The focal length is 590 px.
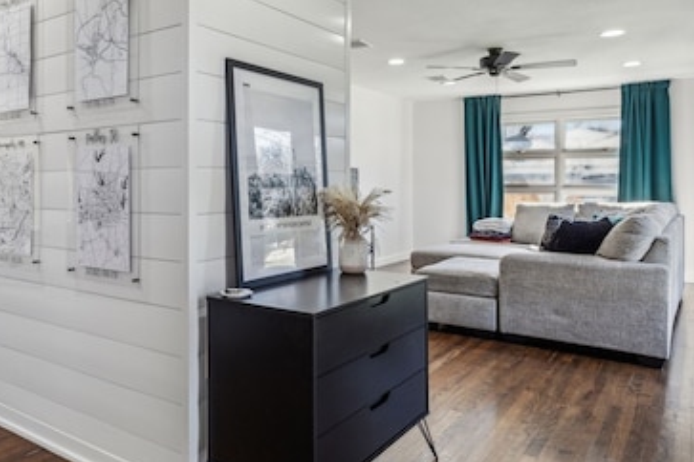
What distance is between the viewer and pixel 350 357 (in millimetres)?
2087

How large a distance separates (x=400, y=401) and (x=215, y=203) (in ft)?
3.53

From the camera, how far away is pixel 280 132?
2.46m

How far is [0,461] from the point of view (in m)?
2.48

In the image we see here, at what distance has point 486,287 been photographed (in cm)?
477

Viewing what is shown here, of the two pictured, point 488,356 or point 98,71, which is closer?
point 98,71

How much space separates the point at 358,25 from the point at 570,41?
2.01 metres

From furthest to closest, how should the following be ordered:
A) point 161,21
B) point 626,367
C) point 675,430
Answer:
point 626,367 > point 675,430 > point 161,21

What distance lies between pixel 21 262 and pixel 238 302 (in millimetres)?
1317

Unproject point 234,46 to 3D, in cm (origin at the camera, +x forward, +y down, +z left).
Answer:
(221, -72, 44)

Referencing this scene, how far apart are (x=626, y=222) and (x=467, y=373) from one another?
1.64m

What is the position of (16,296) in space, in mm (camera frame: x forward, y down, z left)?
(2689, 318, 1582)

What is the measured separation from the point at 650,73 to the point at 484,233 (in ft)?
8.58

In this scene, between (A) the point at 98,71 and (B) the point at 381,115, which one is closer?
(A) the point at 98,71

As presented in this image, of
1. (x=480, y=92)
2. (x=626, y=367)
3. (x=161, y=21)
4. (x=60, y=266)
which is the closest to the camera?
(x=161, y=21)

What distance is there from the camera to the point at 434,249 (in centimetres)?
582

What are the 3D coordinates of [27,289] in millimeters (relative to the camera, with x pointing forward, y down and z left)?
(2632, 275, 1492)

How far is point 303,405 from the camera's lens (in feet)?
6.28

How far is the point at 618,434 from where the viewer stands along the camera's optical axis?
3143mm

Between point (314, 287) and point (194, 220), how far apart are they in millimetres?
552

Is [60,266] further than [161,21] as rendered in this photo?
Yes

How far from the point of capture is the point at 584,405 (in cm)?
351

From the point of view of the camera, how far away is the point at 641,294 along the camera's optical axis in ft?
13.8
